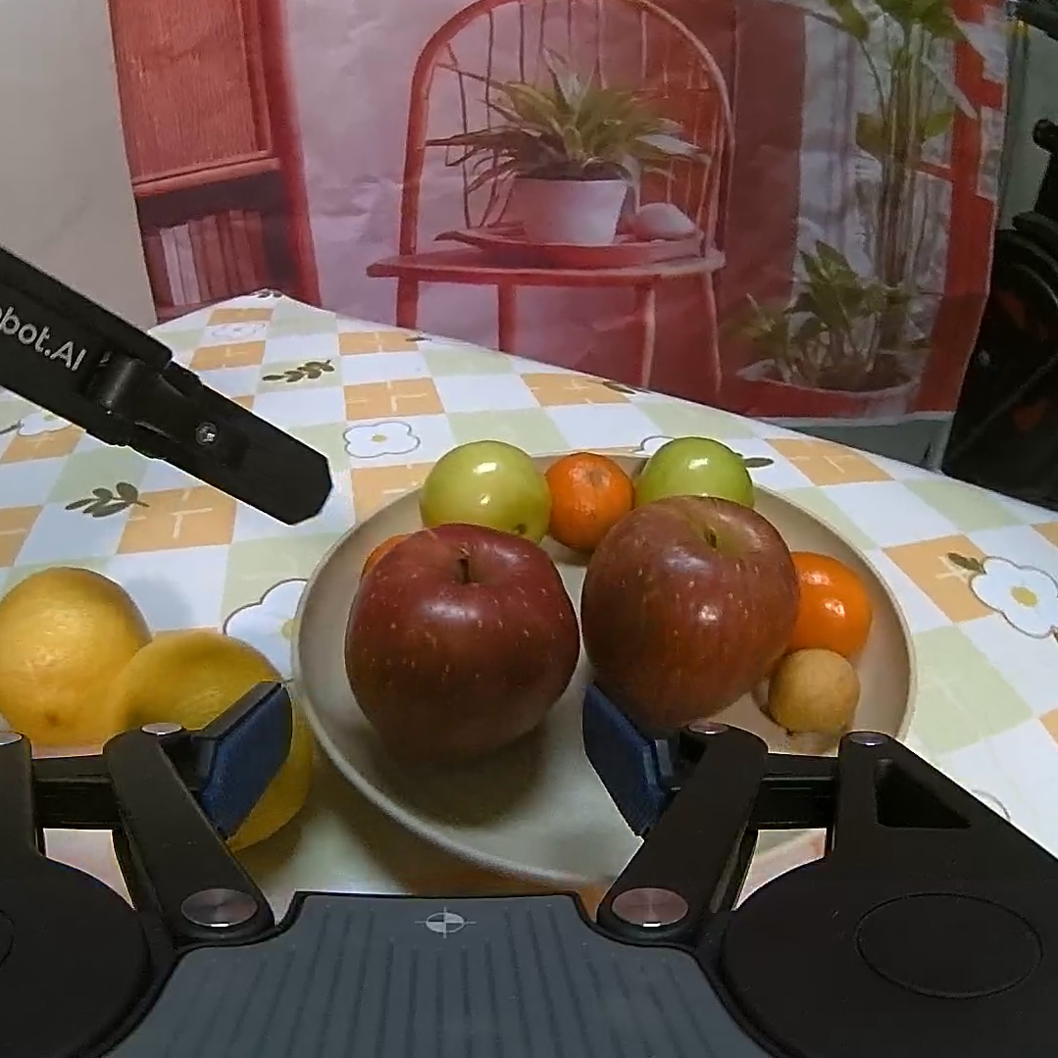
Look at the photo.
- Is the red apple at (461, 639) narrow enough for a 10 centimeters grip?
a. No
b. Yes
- b.
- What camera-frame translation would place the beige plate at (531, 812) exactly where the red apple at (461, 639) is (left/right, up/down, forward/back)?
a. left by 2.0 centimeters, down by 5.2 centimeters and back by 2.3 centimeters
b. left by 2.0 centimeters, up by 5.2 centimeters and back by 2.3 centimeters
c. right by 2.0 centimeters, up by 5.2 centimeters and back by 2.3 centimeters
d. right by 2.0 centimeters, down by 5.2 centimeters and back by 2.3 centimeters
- b.
